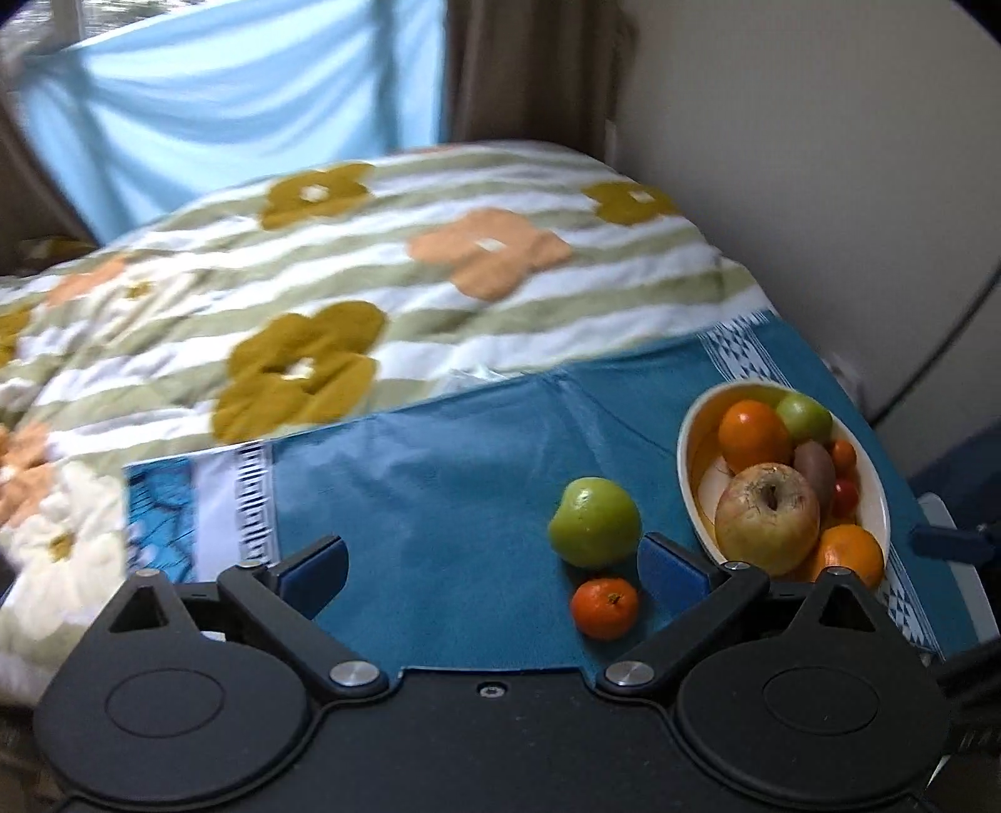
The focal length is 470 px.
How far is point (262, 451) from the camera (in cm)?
32.7
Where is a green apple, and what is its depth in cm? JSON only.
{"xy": [595, 529], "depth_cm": 25.8}
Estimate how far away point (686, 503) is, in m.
0.279
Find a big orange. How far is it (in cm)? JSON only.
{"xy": [752, 436], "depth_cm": 29.2}
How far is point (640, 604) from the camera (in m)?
0.273
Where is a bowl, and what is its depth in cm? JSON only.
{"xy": [704, 475], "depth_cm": 32.6}
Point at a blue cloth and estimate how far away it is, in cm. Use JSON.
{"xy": [189, 128], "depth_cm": 94.2}
